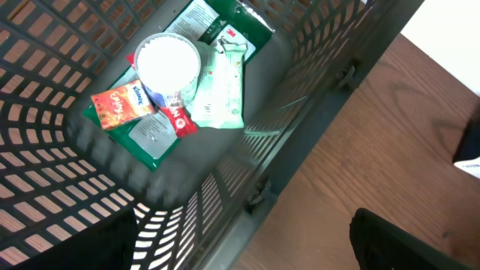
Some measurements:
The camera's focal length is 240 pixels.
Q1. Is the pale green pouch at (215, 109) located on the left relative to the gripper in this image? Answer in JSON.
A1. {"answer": true}

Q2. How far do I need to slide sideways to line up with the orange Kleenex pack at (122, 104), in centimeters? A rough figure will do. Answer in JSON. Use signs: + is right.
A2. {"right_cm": -17}

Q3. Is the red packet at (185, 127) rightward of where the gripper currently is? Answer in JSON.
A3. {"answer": false}

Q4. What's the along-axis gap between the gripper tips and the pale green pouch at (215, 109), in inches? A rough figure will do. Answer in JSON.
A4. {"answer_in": 11}

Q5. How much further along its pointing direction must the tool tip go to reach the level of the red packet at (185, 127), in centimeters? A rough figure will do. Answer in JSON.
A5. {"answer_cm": 27}

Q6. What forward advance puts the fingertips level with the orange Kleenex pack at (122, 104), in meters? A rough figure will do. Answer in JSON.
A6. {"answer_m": 0.26}

